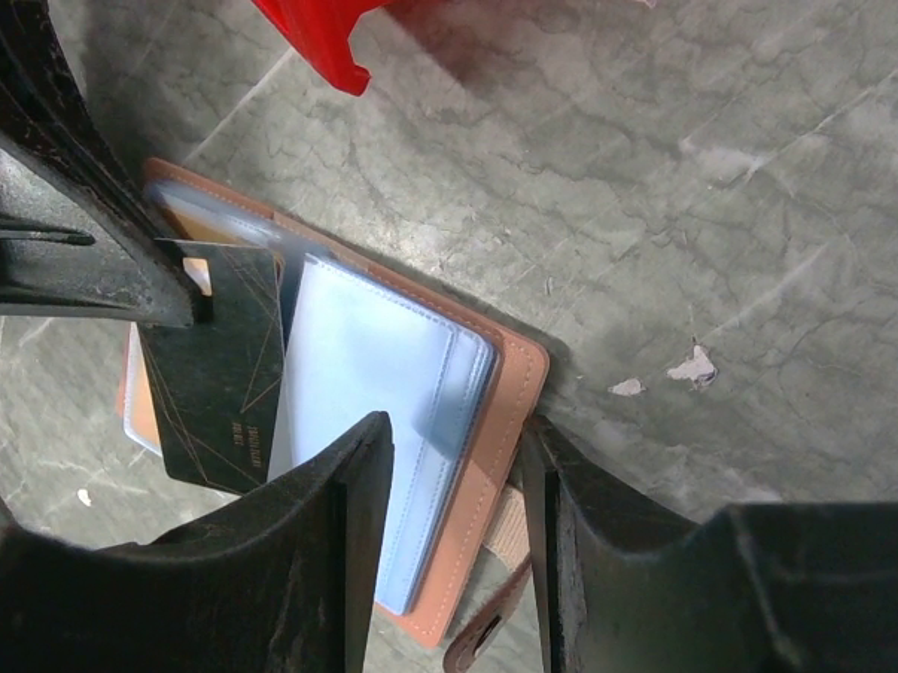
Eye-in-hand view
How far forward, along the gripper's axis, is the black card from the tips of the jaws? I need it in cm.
2.9
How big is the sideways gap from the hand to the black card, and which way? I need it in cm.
left 7.9
